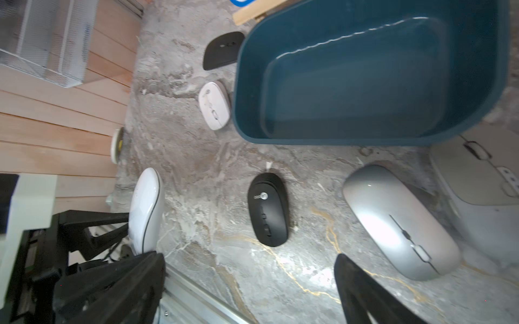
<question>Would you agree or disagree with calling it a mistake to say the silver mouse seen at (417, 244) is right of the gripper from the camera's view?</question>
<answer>disagree</answer>
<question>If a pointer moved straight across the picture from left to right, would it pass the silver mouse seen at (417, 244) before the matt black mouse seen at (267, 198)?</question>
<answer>no</answer>
